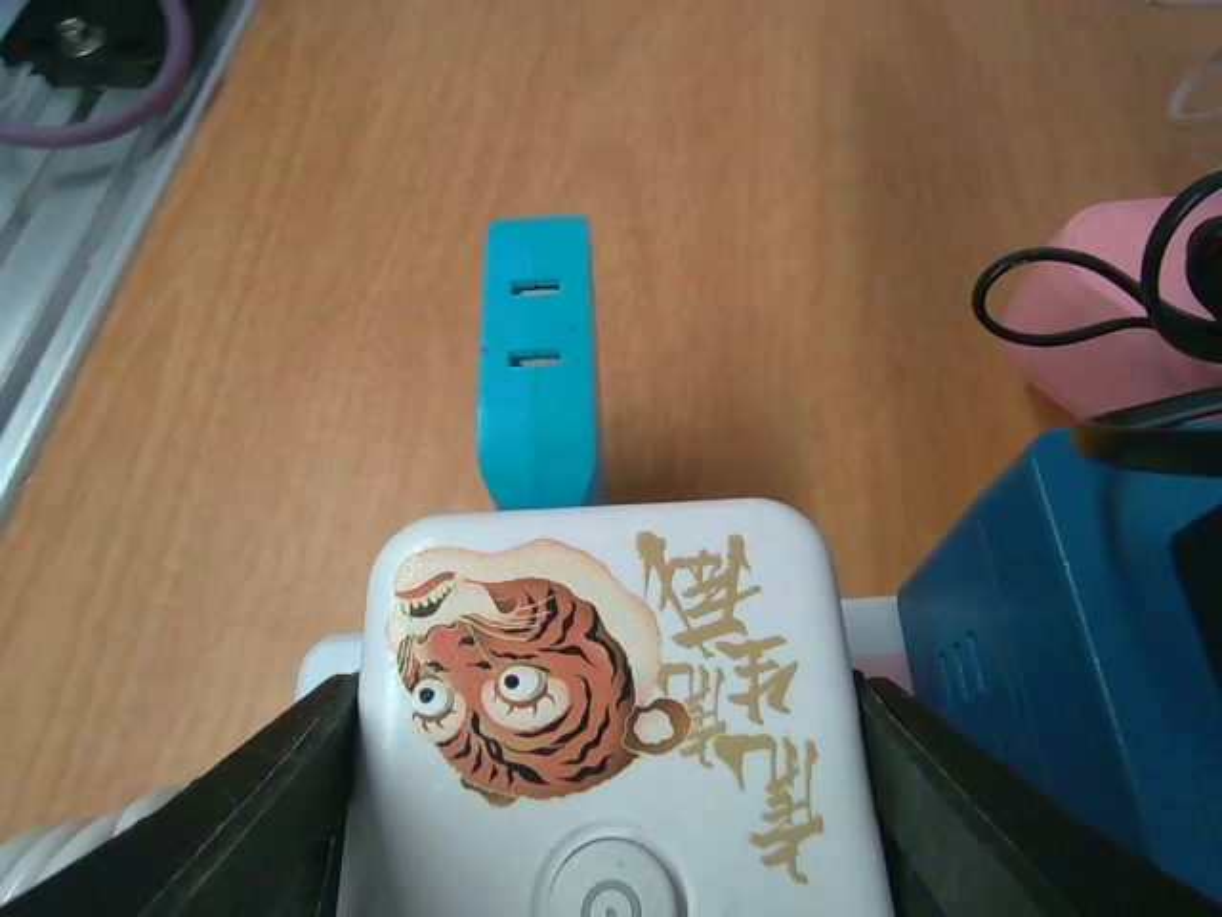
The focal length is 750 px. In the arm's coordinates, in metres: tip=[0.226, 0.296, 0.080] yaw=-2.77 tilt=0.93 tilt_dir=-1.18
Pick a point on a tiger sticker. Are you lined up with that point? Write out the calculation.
Tiger sticker: pixel (527, 673)
Where the gripper would land if lowered straight down: (610, 719)
Error right in the image ≈ -0.009 m
Error up in the image ≈ 0.002 m
Image right, in the arm's axes = (cos(yaw), sin(yaw)) = (cos(-2.77), sin(-2.77)) = (-0.932, -0.363)
Image up, in the arm's axes = (-sin(yaw), cos(yaw)) = (0.363, -0.932)
Move = error right × image right + error up × image up = -0.009 × (-0.932, -0.363) + 0.002 × (0.363, -0.932) = (0.009, 0.001) m
Target = tip + move = (0.226, 0.296) + (0.009, 0.001) = (0.235, 0.297) m
Length of the move = √(0.009² + 0.001²) = 0.009 m
Lined up (within 0.02 m)? 0.009 < 0.02, so yes
